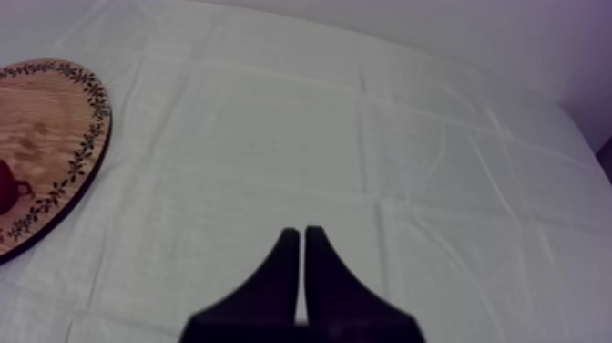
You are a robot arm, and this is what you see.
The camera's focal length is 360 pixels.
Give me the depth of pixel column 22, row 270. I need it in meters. About 0.215 m from the camera.
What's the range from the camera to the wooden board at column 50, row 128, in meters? Around 0.315 m.
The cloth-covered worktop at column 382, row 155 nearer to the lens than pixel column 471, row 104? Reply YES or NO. YES
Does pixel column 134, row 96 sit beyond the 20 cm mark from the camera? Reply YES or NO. YES
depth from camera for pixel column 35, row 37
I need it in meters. It's 0.416 m away.
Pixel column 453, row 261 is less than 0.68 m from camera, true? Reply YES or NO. YES
